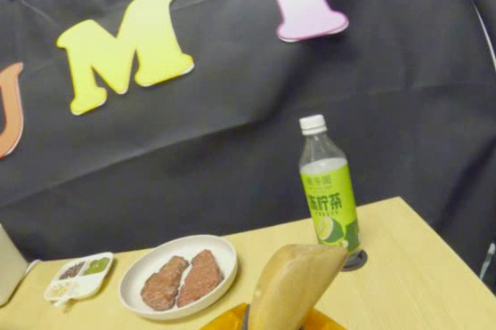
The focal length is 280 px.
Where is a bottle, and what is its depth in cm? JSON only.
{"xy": [329, 189], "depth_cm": 34.5}
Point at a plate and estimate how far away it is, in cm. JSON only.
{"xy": [180, 277], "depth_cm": 43.5}
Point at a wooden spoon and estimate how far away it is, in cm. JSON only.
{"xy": [287, 294], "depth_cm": 10.3}
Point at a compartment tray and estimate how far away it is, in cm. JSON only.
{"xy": [79, 277], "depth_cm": 48.4}
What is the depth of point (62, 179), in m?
0.655
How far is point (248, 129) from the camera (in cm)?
64.3
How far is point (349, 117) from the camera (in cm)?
61.8
